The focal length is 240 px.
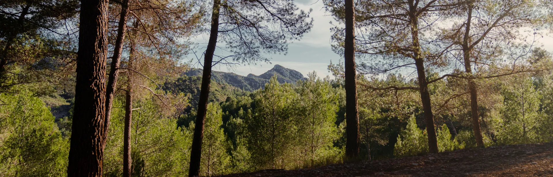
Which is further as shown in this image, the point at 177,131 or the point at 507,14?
the point at 177,131

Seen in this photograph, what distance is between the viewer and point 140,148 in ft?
54.3

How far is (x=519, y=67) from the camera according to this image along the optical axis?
7.80 m

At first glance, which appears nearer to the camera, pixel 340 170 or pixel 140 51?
pixel 340 170

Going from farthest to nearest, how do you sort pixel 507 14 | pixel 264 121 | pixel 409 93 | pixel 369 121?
1. pixel 369 121
2. pixel 264 121
3. pixel 409 93
4. pixel 507 14

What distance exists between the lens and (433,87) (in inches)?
408

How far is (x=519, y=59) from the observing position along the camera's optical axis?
8008 millimetres

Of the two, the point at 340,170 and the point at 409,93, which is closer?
the point at 340,170

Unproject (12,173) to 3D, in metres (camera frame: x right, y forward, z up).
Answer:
(-14.08, 12.61, -4.54)

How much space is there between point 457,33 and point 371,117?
15.7 m

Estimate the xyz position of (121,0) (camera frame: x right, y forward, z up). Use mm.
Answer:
(-4309, 6574, 2441)

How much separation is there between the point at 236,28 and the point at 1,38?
6104 mm

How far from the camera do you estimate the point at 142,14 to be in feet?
26.0

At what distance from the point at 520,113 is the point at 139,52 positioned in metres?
25.8

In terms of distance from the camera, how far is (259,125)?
1977 cm

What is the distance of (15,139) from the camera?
14.0 metres

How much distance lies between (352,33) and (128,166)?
32.0 ft

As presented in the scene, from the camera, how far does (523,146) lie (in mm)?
6410

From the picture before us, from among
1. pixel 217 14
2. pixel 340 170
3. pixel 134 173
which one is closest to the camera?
pixel 340 170

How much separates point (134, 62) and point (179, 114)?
2.59m

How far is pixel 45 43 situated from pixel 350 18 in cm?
845

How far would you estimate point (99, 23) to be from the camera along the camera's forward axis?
3660 millimetres

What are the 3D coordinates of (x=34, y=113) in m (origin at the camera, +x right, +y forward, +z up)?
(-15.21, 14.90, -1.56)
